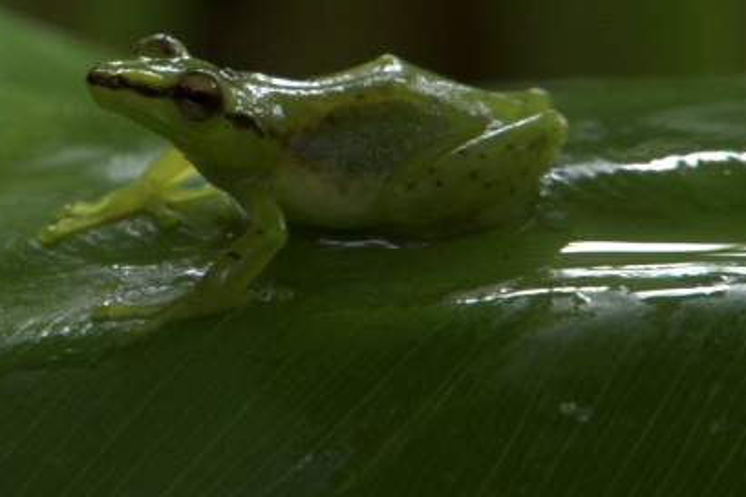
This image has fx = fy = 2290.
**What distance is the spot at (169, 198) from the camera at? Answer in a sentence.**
The distance between the lens and the spot at (169, 198) is 12.5 cm.

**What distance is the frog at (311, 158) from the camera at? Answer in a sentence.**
The distance between the lens and the frog at (311, 158) is 12.1 cm.

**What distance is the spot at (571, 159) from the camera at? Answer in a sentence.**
The distance between the lens and the spot at (571, 159) is 12.4 cm.

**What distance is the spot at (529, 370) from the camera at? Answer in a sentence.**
The distance between the lens and the spot at (529, 370) is 10.3 cm.

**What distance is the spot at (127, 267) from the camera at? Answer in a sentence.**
The distance between the lens and the spot at (127, 267) is 11.9 cm.

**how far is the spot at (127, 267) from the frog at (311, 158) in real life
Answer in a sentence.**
From the frog at (311, 158) to the spot at (127, 267) it is 1.1 cm.

